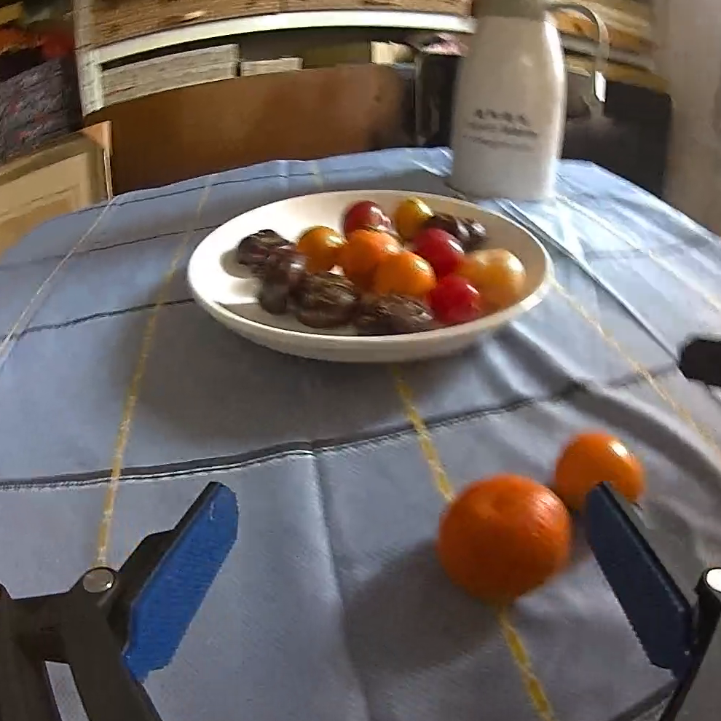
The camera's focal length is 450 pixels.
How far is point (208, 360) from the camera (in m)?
0.257
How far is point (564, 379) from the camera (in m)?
0.251
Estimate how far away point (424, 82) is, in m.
1.051
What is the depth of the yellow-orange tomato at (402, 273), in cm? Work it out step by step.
Real size ~ 3.7 cm
Edge pixels: (375, 271), (436, 276)
Apparent size = sqrt((436 - 375)**2 + (276 - 271)**2) = 61 px
Depth = focal length * real size / apparent size = 450 * 3.7 / 61 = 27.3 cm
